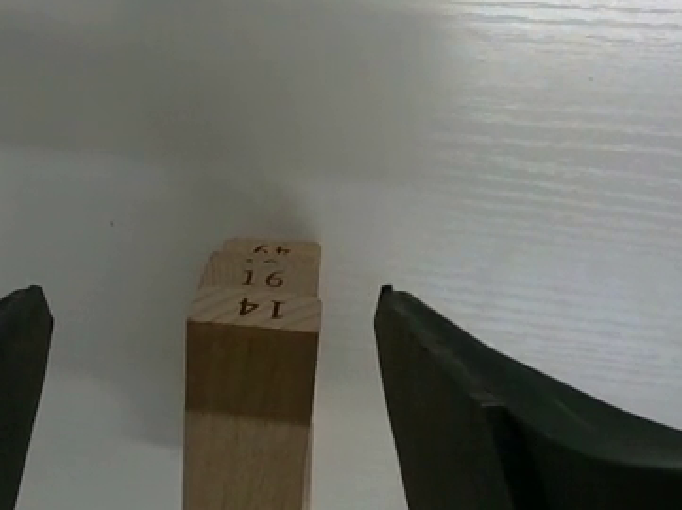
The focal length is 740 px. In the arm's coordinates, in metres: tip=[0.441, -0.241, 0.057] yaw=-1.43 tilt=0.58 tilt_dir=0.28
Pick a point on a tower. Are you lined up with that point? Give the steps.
Tower: at (250, 458)
Spot straight below the gripper: (207, 304)
Gap right in the picture ≈ 0.010 m
Gap up in the picture ≈ -0.025 m
Picture right, in the arm's axes = (cos(yaw), sin(yaw)) = (cos(-1.43), sin(-1.43)) = (0.140, -0.990)
Picture up, in the arm's axes = (-sin(yaw), cos(yaw)) = (0.990, 0.140)
Move = gap right × picture right + gap up × picture up = 0.010 × (0.140, -0.990) + (-0.025) × (0.990, 0.140) = (-0.023, -0.013) m
Target = tip + move = (0.441, -0.241) + (-0.023, -0.013) = (0.418, -0.254) m
Length of the move = √((-0.023)² + (-0.013)²) = 0.026 m
Lined up (within 0.02 m)? 0.026 ≥ 0.02, so no
